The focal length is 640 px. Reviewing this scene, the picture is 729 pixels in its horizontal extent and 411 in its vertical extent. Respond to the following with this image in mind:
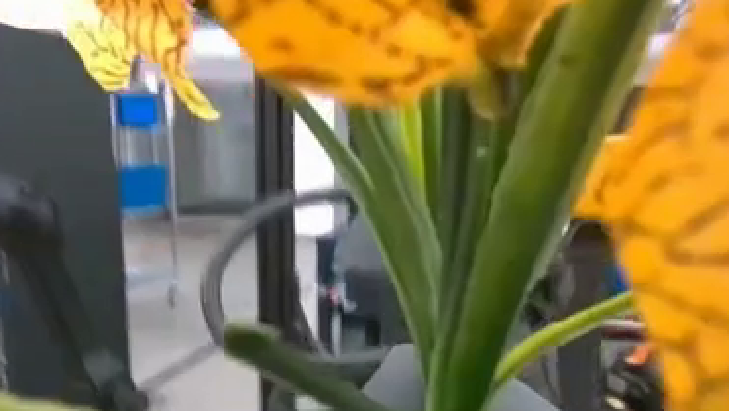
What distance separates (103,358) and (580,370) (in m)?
0.585

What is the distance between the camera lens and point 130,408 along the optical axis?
2.736 ft

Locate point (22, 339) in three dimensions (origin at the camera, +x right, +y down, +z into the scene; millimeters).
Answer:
(-1342, 529, 2484)

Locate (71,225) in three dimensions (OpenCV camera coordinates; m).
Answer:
(-1.246, 0.089, 2.740)

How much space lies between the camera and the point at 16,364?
8.031 ft

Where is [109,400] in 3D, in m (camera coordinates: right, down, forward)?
(-0.331, 0.253, 0.811)

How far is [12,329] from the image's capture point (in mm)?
2445

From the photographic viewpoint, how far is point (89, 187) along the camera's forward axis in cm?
285.4

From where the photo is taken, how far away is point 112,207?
3.034 m

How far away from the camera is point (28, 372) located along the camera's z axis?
251.0 cm

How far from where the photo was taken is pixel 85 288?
111.52 inches

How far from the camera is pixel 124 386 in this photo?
0.832 meters

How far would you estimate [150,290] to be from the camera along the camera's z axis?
4.776 metres
